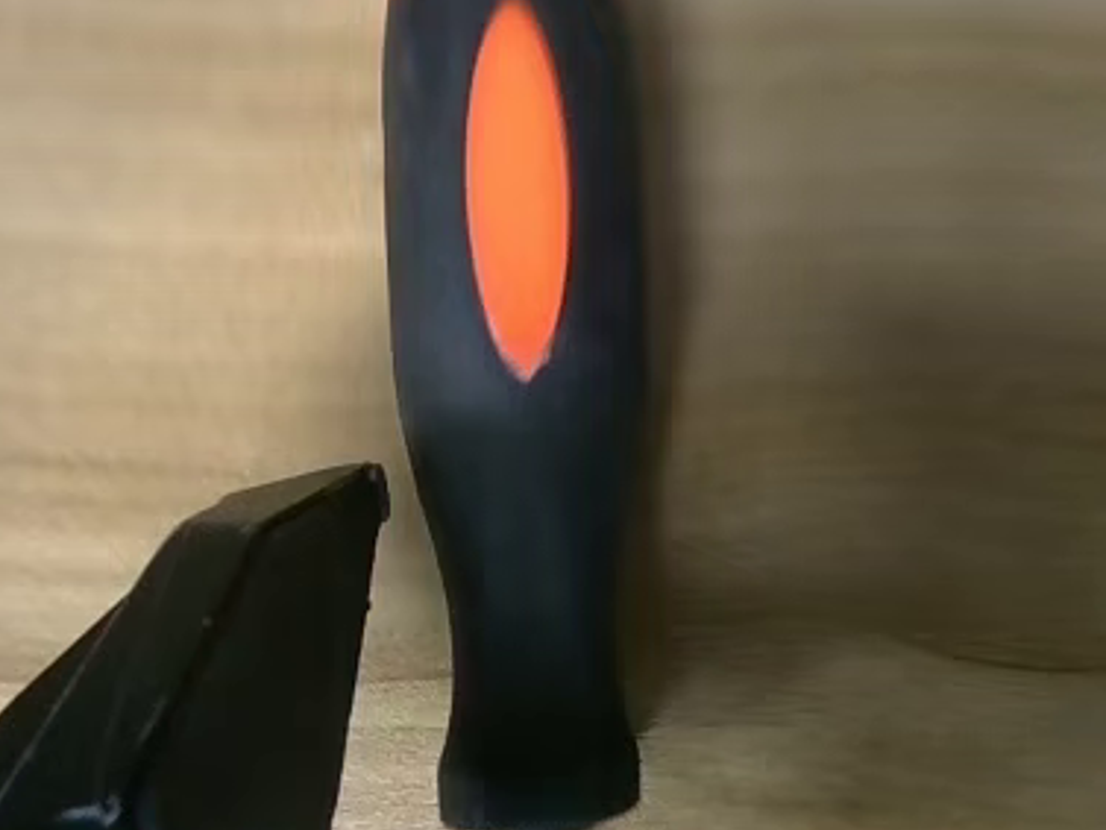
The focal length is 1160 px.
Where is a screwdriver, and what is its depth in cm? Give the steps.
Pixel: (511, 112)
Endpoints: (404, 431), (642, 424)
Span in pixels = √((642 − 404)² + (431 − 424)²) = 238 px
True span ≈ 2.2 cm
Distance from the camera = focal length × true span / span in pixels = 1160 × 2.2 / 238 = 10.7 cm
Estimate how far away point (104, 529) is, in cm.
12.0
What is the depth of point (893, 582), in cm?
12.0
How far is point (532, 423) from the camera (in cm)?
10.5
